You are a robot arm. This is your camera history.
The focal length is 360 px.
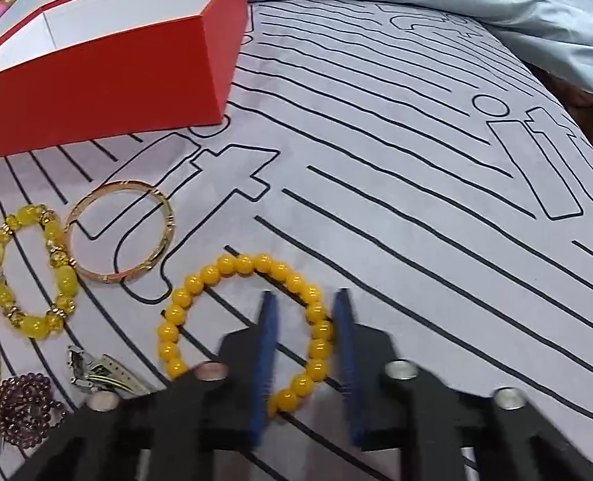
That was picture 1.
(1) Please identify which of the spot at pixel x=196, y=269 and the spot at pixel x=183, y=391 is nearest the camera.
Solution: The spot at pixel x=183, y=391
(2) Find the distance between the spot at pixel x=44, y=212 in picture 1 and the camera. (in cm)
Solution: Around 15.6 centimeters
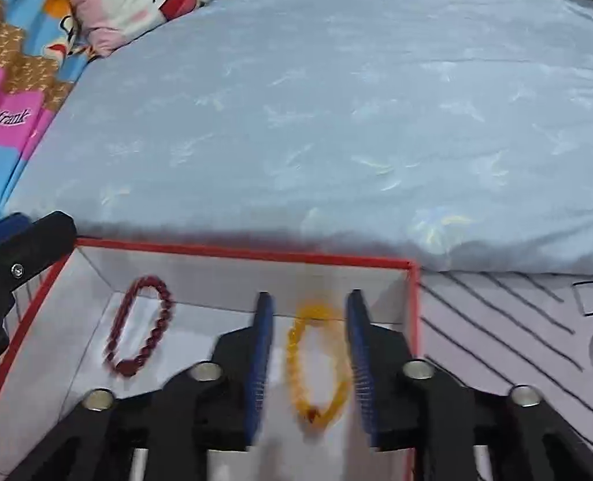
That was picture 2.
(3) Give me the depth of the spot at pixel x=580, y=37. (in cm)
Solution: Around 43.9 centimeters
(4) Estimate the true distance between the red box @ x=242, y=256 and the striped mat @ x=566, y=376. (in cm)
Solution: Around 21.1 centimeters
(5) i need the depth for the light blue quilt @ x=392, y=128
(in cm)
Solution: Around 29.2 centimeters
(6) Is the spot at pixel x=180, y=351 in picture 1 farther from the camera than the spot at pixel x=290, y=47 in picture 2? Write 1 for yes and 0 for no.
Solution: 0
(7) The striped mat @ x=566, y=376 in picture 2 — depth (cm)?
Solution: Around 16.3 centimeters
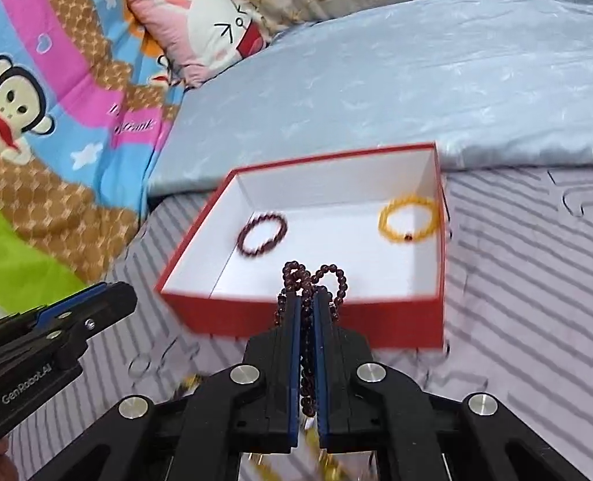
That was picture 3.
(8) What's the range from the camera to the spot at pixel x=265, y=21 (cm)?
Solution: Around 104.2 centimeters
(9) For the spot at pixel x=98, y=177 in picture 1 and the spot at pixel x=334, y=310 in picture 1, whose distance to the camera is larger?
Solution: The spot at pixel x=98, y=177 in picture 1
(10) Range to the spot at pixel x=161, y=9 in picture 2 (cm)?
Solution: Around 67.0 centimeters
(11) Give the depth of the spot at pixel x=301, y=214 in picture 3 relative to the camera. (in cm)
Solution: Around 40.8 centimeters
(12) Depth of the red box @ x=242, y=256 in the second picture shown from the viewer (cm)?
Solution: Around 19.2 centimeters
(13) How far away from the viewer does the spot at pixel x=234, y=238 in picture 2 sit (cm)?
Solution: Around 24.2 centimeters
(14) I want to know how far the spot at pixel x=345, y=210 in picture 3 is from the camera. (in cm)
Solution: Around 38.7 centimeters
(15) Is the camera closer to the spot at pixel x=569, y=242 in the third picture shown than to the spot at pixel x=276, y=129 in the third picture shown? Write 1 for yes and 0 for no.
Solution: 1
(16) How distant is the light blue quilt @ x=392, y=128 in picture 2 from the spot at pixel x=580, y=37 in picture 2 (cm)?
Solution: Around 56.6 centimeters
